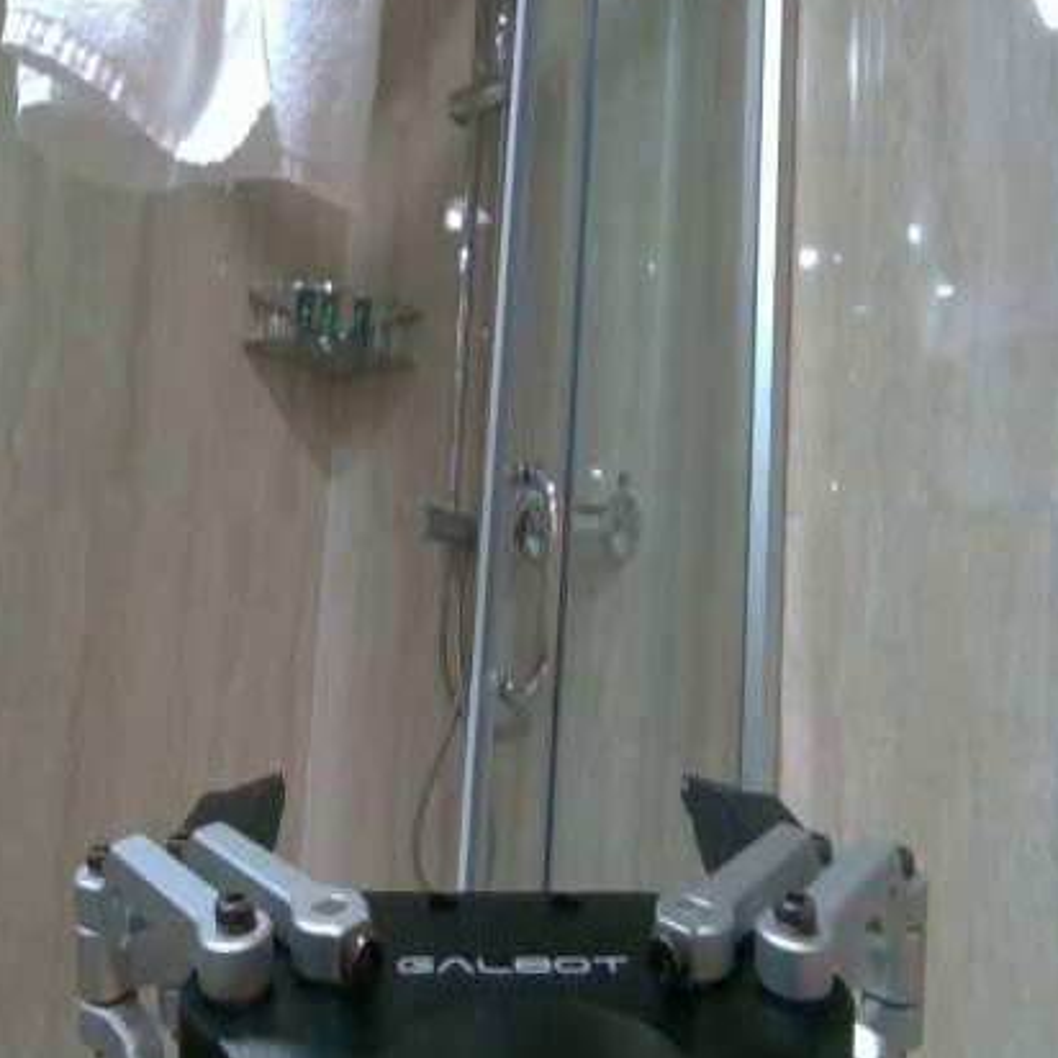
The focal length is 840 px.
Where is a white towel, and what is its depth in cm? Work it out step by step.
Position in the image: (191, 34)
Opposite edges: (7, 23), (375, 52)
Apparent size = sqrt((375 - 7)^2 + (52 - 23)^2) = 369 px
True size: about 22.9 cm
Depth = focal length * true size / apparent size = 840 * 22.9 / 369 = 52.1 cm
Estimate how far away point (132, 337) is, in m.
1.340
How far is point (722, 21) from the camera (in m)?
1.106
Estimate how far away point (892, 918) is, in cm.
15.5
